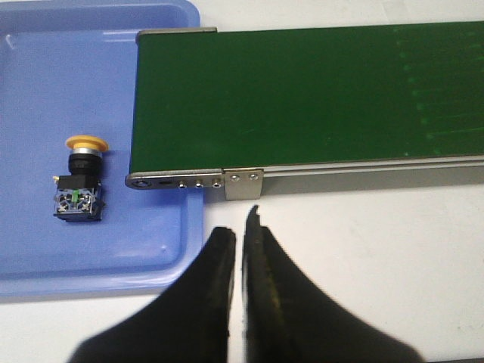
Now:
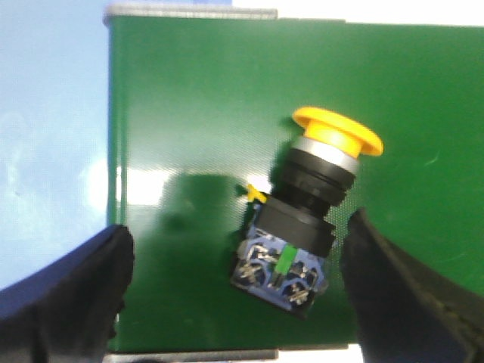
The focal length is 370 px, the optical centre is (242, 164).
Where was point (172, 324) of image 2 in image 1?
[165, 158]
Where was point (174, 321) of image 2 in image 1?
[166, 156]
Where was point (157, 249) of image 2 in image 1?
[158, 125]
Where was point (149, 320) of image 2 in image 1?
[153, 156]
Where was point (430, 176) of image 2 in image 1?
[299, 87]
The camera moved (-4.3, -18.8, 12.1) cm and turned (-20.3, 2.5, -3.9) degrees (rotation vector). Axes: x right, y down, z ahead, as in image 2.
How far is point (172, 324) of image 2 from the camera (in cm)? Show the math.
Match in image 1: (165, 158)
Lens distortion: small
Corrected for the turn = (165, 158) rotated by (20.3, -2.5, 3.9) degrees = (147, 13)
Disparity in y = 13 - 324 = -311 px
Pixels from centre = 13 - 164 = -151 px
Depth = (focal length · move down - pixels from centre · move ahead) / disparity = (370 · (-18.8) - (-151) · 12.1) / (-311) = (-6956 - (-1827.1)) / (-311) = -5128.9 / (-311) = 16.5 cm
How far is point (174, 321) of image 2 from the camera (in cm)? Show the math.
Match in image 1: (166, 156)
Lens distortion: small
Corrected for the turn = (166, 156) rotated by (20.3, -2.5, 3.9) degrees = (148, 11)
Disparity in y = 11 - 321 = -310 px
Pixels from centre = 11 - 164 = -153 px
Depth = (focal length · move down - pixels from centre · move ahead) / disparity = (370 · (-18.8) - (-153) · 12.1) / (-310) = (-6956 - (-1851.3)) / (-310) = -5104.7 / (-310) = 16.5 cm
